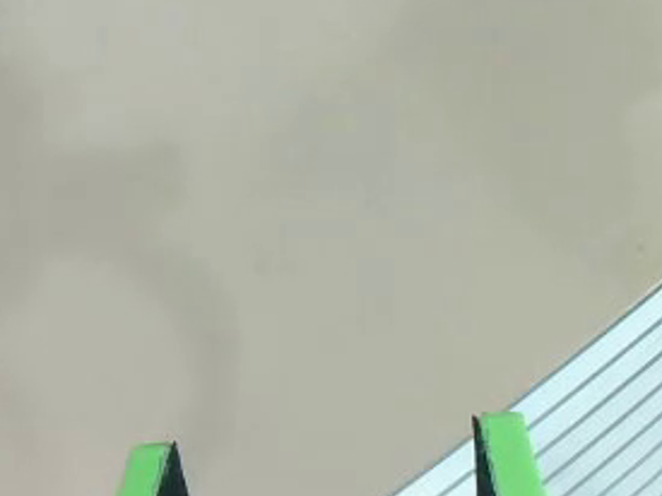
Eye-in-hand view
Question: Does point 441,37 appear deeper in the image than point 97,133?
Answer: yes

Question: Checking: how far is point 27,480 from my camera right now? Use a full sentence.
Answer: Point 27,480 has a depth from the camera of 0.369 m.

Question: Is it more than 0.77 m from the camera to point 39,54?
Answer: no

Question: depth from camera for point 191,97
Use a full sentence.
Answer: Point 191,97 has a depth from the camera of 0.355 m.

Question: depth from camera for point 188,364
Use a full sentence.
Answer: In this image, the depth of point 188,364 is roughly 0.387 m.

